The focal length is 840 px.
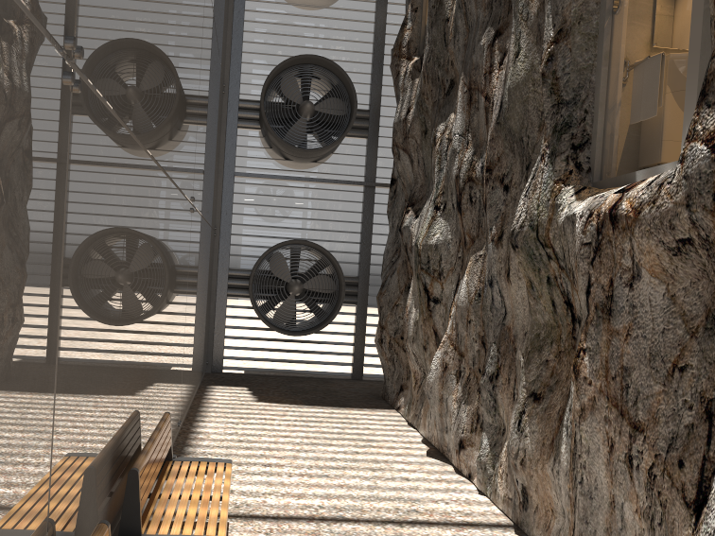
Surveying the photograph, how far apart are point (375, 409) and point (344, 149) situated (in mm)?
5488

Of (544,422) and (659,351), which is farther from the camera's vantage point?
(544,422)

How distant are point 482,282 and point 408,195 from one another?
16.5ft

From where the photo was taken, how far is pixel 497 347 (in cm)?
750

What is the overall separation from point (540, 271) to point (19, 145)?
180 inches

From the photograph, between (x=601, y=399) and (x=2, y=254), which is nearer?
(x=2, y=254)

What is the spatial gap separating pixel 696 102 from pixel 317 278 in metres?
10.0

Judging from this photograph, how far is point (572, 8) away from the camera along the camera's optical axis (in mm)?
6076

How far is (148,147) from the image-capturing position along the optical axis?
503cm

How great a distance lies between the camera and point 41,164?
8.27 feet

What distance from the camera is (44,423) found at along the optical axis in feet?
9.00

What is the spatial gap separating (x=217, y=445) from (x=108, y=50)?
5.94 meters

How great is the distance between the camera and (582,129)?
235 inches

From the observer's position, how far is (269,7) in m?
15.3

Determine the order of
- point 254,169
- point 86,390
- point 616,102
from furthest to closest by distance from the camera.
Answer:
point 254,169 → point 616,102 → point 86,390

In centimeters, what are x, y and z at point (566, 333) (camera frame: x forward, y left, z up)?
(611, -151, -47)

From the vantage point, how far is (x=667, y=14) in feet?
19.4

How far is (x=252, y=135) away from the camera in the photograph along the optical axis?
50.0 feet

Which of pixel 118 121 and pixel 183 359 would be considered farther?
pixel 183 359

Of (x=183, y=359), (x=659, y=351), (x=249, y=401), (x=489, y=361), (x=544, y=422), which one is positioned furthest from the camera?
(x=249, y=401)

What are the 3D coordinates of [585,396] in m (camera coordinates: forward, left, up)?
(5.12, -1.39, -0.78)

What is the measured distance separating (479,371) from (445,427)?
976mm

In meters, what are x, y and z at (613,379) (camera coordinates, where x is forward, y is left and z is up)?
(4.85, -1.47, -0.64)
